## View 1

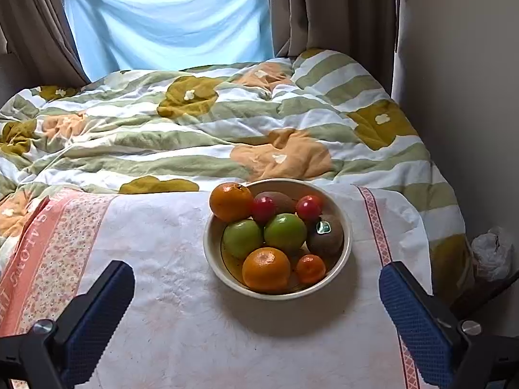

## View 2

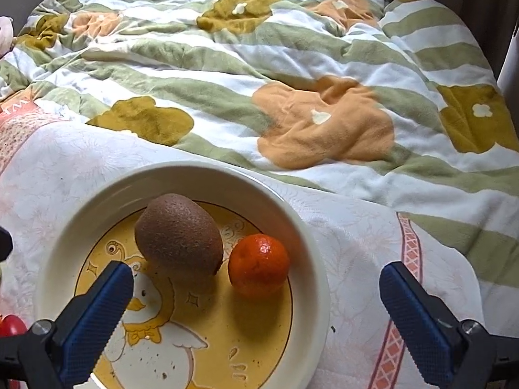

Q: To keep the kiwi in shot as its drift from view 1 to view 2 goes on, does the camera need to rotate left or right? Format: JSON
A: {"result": "left"}
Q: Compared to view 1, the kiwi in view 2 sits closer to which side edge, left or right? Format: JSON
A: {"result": "left"}
